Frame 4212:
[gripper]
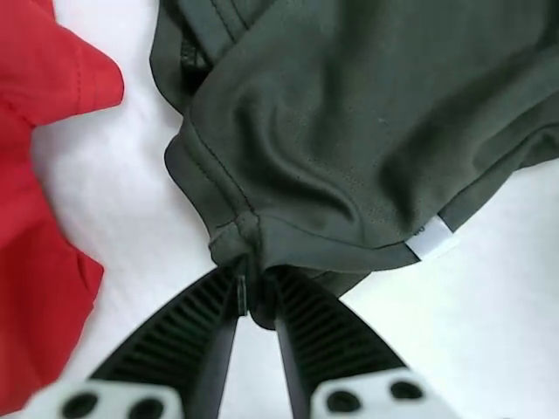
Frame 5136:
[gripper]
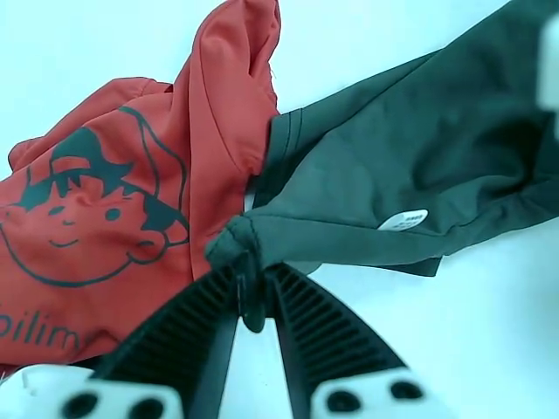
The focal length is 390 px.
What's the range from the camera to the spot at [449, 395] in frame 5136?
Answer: Roughly 24.5 cm from the viewpoint.
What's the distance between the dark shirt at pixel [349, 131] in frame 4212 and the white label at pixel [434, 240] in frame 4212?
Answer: About 5.8 cm.
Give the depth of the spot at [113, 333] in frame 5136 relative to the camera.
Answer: That's 23.8 cm.
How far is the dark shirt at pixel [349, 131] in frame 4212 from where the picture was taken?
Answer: 15.4 cm.
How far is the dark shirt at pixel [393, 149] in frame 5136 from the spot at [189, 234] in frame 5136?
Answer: The distance is about 13.8 cm.
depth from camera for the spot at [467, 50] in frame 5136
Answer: I'd say 21.1 cm.
